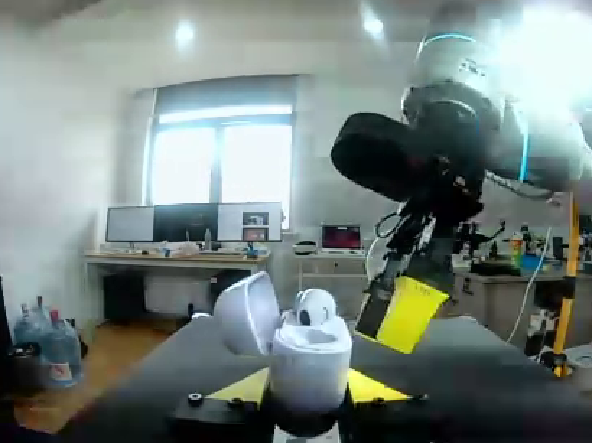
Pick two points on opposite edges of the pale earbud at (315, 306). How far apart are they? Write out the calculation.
Physical span ≈ 1.3 cm
Edges: (315, 289), (315, 325)
Span in pixels = 325 − 289 = 36 px
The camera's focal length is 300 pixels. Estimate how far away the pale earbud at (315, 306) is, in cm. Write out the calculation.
Distance from the camera = focal length × physical span ÷ span in pixels = 300 × 1.3 ÷ 36 = 10.8 cm
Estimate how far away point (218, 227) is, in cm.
259.3
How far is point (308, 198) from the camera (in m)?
2.844
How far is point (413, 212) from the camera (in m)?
0.212
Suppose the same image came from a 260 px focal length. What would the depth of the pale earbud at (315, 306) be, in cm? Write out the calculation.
Distance from the camera = focal length × physical span ÷ span in pixels = 260 × 1.3 ÷ 36 = 9.4 cm
